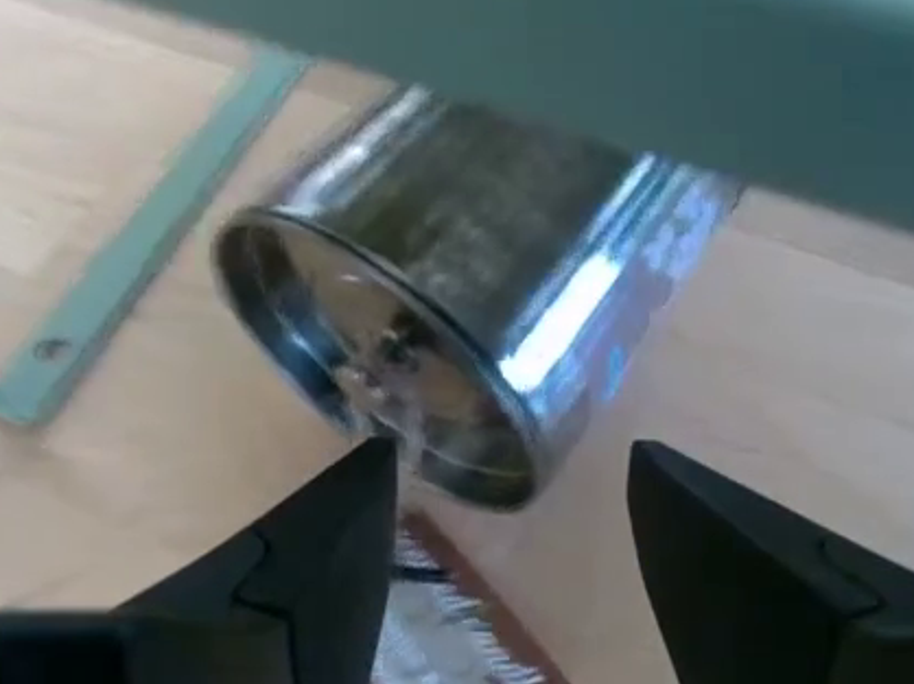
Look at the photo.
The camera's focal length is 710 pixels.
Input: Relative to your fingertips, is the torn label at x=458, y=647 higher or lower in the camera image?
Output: In the camera image, the torn label at x=458, y=647 appears lower than the fingertips.
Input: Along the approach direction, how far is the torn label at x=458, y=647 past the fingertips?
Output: 0.017 m from the fingertips.
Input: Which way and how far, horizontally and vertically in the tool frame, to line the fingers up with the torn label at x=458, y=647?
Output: Shift 0.010 m left and 0.052 m down.
